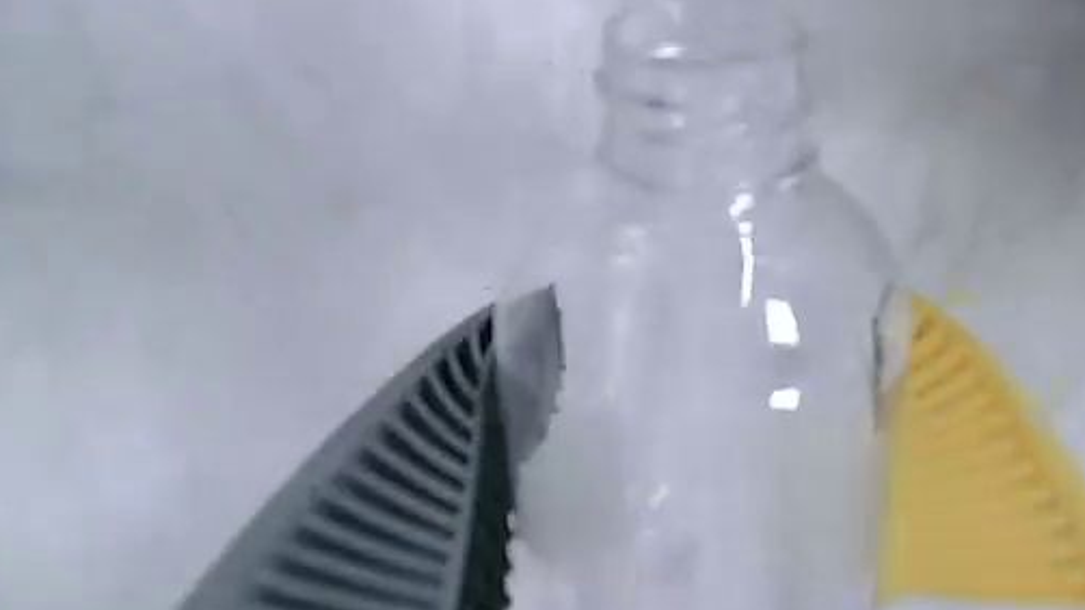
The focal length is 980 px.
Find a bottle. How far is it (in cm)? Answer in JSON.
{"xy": [697, 487], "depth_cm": 9.8}
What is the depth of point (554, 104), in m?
0.173
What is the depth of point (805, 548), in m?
0.096
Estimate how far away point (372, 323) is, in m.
0.171
